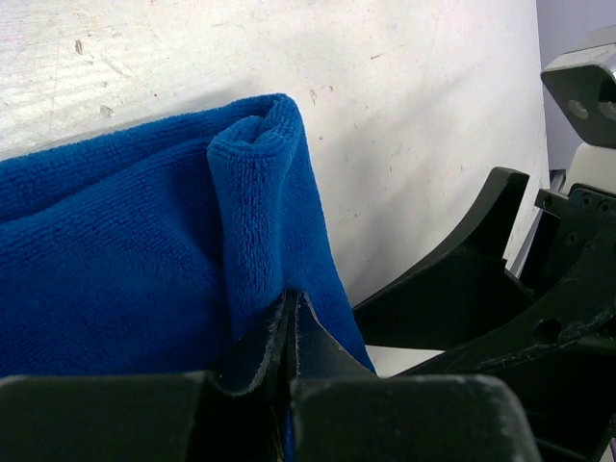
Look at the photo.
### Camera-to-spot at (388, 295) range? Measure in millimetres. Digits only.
191

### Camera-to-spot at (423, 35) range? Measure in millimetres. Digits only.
262

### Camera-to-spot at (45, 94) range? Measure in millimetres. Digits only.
104

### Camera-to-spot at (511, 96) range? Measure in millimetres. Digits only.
413

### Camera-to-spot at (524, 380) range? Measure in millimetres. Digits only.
124

